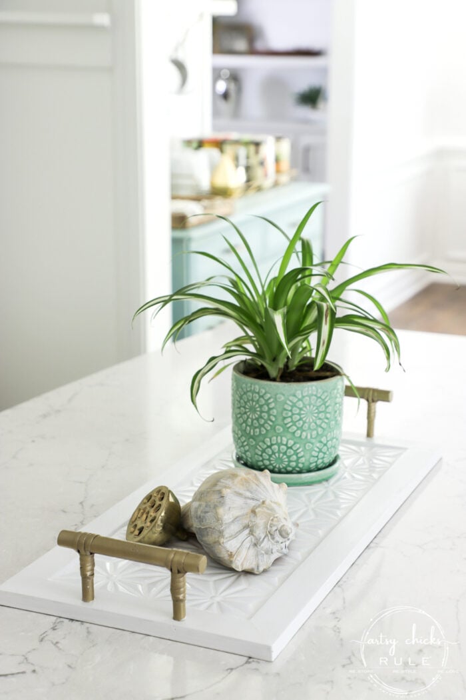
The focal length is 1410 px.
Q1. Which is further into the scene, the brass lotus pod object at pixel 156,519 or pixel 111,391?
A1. pixel 111,391

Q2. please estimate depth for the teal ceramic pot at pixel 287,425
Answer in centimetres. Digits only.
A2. 167.6

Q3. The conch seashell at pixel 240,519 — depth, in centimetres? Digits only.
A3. 147.0

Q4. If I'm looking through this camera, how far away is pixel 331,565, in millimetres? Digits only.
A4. 1499

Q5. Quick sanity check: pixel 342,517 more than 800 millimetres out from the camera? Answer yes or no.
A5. Yes

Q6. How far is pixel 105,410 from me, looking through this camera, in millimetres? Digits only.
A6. 2053

